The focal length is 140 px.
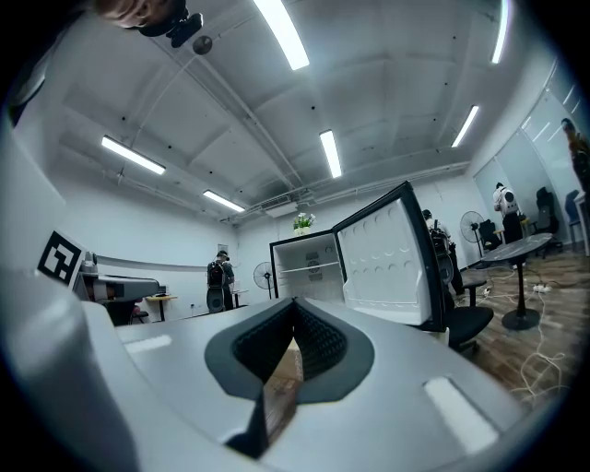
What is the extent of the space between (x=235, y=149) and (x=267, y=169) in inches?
35.38

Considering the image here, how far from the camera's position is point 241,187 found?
11.817 feet

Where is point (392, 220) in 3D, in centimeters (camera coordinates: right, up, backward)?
(32.2, 4.0, -41.1)

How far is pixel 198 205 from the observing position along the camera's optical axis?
3358mm

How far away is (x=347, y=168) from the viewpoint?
3.62 meters

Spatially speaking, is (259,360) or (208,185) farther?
(208,185)

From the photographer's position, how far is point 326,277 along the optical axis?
2.920 ft

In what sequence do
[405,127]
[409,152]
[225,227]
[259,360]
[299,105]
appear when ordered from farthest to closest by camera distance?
[225,227]
[409,152]
[405,127]
[299,105]
[259,360]

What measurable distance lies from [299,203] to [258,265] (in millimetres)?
2240

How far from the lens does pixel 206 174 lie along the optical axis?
2839mm

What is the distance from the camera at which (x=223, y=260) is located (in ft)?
8.48

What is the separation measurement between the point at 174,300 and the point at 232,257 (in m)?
2.33

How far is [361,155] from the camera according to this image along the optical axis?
319.5 cm

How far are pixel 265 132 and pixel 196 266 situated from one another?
3.73 m

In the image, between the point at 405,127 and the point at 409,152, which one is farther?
the point at 409,152

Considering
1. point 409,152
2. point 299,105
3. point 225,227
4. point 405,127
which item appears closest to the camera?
point 299,105

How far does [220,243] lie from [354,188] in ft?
14.22

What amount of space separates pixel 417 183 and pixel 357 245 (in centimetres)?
397.9

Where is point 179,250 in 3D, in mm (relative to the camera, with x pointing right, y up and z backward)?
(-3004, -450, -2962)

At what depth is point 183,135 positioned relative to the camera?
1.83m

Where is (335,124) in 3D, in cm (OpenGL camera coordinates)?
(79.4, 219.2, -235.7)

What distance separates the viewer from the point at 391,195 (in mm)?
408

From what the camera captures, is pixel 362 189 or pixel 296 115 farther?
pixel 362 189
